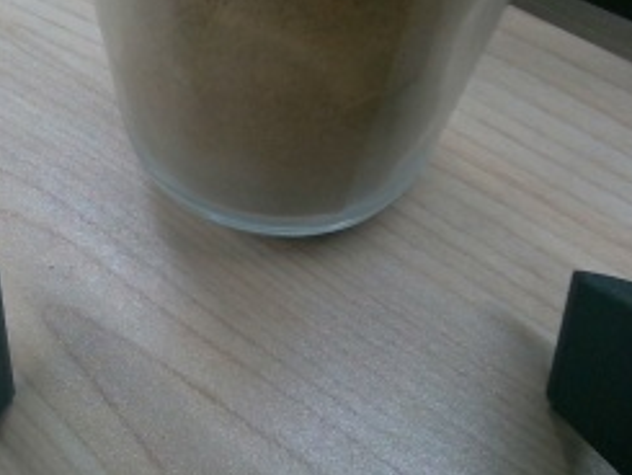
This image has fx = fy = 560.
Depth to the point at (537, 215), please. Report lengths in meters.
0.083
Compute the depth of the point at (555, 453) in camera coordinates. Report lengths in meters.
0.067
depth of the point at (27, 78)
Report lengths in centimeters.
8.4
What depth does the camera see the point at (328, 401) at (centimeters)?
6.6
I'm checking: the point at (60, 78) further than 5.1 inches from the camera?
nope
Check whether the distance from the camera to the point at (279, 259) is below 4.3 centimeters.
nope
